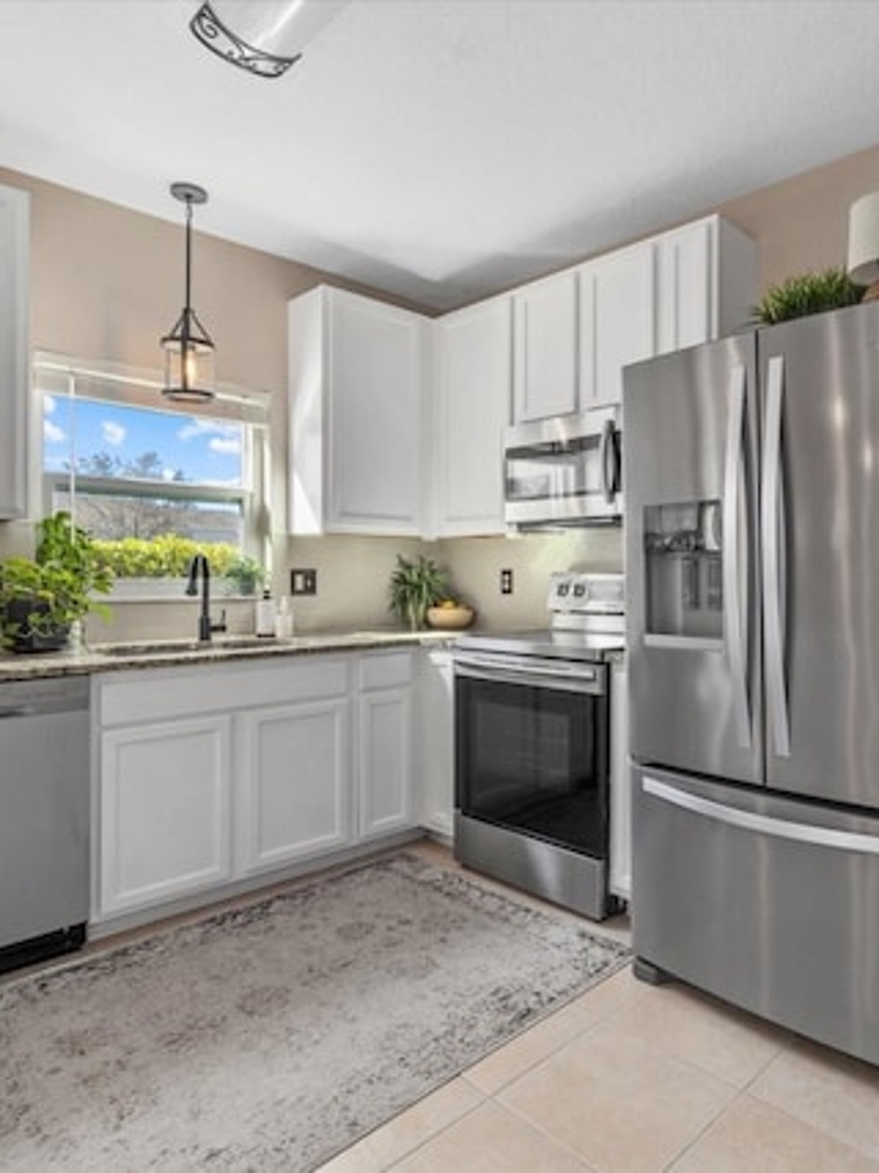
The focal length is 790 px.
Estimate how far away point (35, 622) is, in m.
2.636
